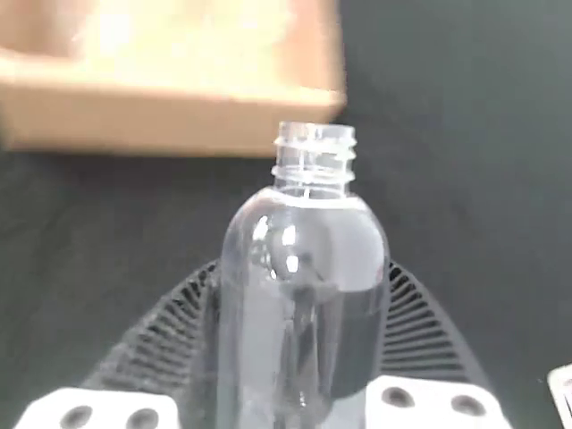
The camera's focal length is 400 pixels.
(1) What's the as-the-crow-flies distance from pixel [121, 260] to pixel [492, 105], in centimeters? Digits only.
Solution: 28.2
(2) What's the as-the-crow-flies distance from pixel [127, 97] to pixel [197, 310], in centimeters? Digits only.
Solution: 11.9
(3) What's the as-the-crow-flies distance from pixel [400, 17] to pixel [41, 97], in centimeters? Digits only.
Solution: 26.5
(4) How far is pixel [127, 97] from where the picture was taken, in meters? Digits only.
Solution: 0.180
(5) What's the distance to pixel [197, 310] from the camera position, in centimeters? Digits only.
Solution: 10.0
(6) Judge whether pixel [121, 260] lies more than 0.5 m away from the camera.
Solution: No.
